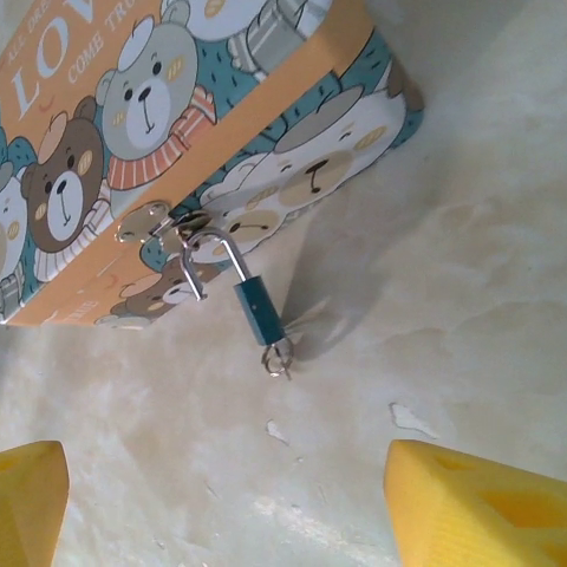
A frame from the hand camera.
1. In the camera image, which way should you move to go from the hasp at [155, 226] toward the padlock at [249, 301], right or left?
right
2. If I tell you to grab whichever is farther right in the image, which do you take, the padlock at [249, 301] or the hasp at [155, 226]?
the padlock
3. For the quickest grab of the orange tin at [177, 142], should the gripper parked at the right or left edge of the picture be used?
left
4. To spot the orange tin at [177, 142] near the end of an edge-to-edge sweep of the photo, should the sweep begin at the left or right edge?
right
